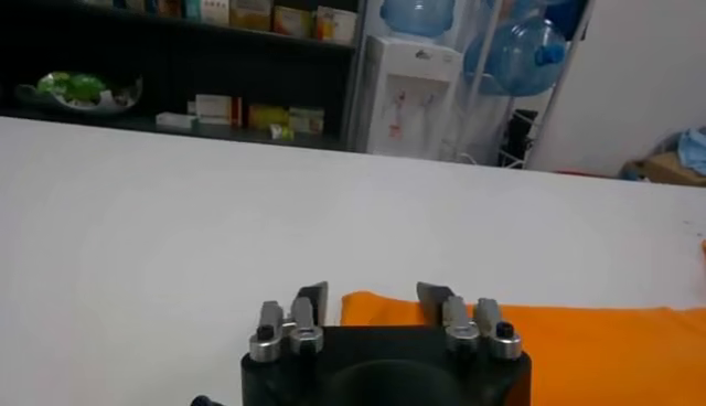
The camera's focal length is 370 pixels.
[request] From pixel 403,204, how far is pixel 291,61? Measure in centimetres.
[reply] The distance is about 132 cm.
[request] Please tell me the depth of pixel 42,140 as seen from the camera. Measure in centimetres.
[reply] Approximately 36 cm.
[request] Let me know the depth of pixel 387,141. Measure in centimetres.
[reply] I'd estimate 138 cm.
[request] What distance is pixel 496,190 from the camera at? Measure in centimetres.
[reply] It's 43 cm away.
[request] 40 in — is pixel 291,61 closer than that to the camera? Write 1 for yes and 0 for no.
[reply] 0
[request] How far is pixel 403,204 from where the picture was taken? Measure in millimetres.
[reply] I'd say 360 mm.
